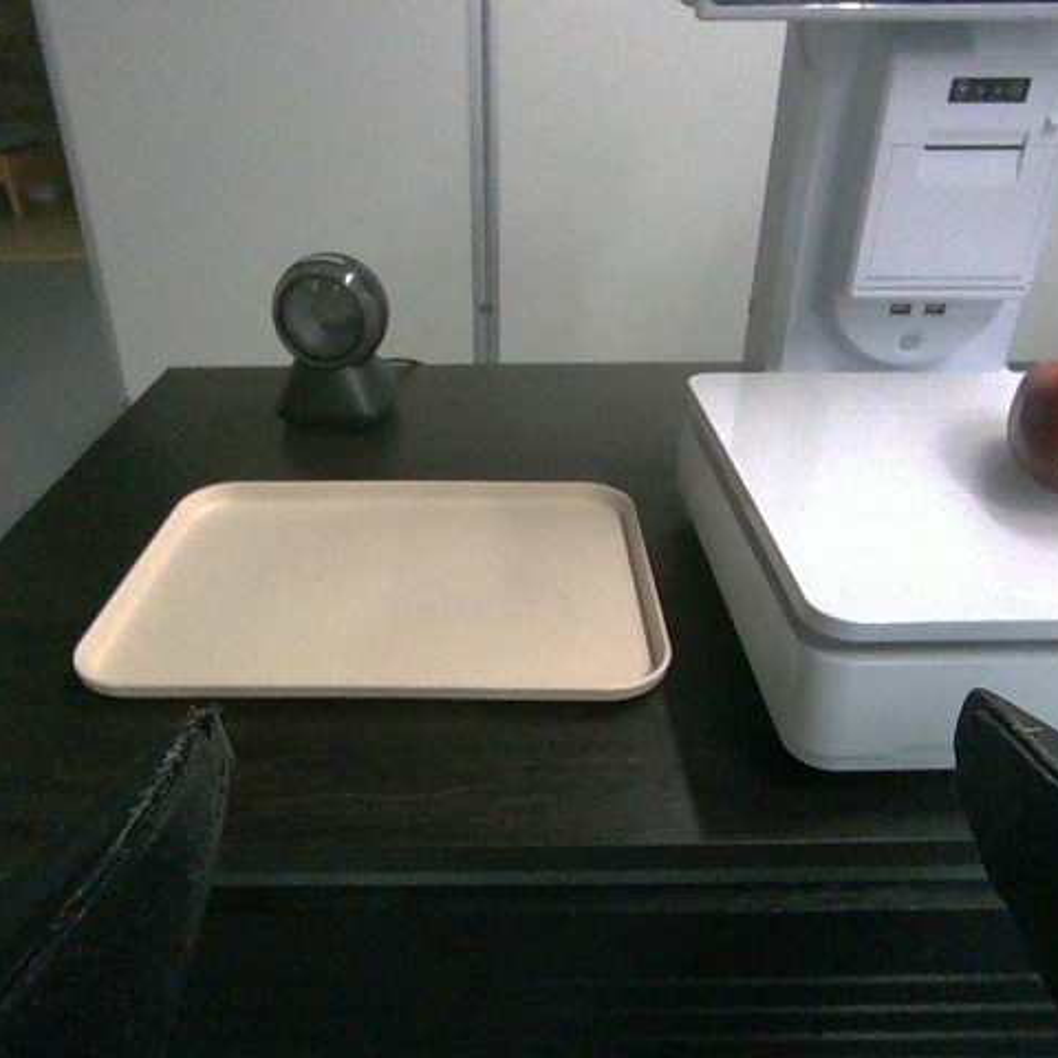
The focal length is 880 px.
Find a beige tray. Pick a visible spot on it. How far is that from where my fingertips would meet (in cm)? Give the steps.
Where the fingertips would meet: at (589, 746), depth ≈ 10.0 cm
Beige tray: at (274, 589), depth ≈ 51.7 cm
Forward = object depth − fingertip depth = 51.7 − 10.0 = 41.7 cm
Right of the fingertips ≈ -14.9 cm
Down from the fingertips ≈ 0.2 cm
Distance = √(forward² + right² + down²) = √(41.7² + (-14.9)² + 0.2²) = 44.3 cm
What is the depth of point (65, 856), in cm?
7.6
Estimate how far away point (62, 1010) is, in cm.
6.9
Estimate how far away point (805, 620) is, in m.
0.35
